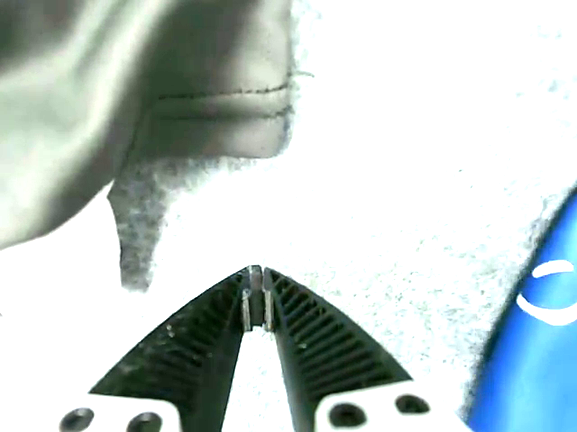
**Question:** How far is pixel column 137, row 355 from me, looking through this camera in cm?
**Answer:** 8.9

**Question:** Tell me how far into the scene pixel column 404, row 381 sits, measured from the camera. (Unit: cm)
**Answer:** 8.1

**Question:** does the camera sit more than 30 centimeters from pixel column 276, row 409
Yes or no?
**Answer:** No.

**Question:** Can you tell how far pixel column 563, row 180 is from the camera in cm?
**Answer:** 12.3

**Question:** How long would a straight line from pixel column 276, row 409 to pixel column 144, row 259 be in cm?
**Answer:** 6.6

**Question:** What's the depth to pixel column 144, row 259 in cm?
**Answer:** 12.7

